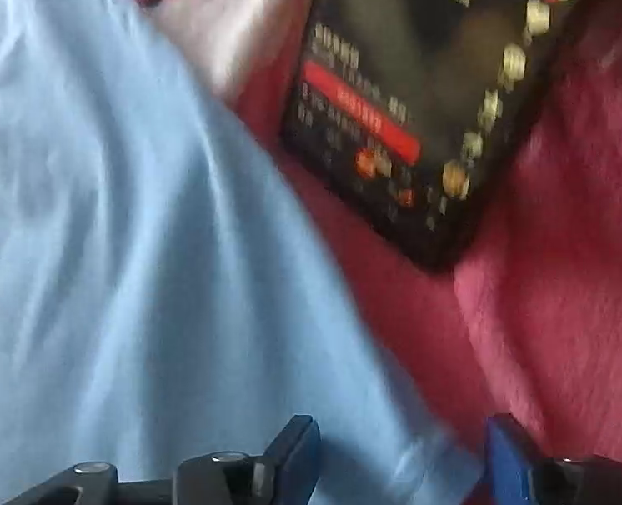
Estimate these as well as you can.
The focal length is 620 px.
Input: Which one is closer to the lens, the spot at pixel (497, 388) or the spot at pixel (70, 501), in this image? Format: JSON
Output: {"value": "spot at pixel (70, 501)"}
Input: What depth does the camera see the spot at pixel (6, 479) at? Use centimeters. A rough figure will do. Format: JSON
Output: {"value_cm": 20}
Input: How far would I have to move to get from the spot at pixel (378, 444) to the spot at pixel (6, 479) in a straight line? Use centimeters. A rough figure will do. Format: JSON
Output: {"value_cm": 14}
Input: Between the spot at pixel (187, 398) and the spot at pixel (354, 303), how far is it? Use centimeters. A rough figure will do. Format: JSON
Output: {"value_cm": 6}
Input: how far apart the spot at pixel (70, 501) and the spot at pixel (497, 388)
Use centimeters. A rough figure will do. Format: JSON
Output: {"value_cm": 12}
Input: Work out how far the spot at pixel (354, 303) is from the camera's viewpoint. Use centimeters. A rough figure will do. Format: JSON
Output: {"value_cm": 18}
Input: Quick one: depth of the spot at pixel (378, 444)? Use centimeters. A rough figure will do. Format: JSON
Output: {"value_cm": 16}
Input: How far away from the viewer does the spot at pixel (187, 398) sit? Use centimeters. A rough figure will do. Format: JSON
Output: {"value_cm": 19}
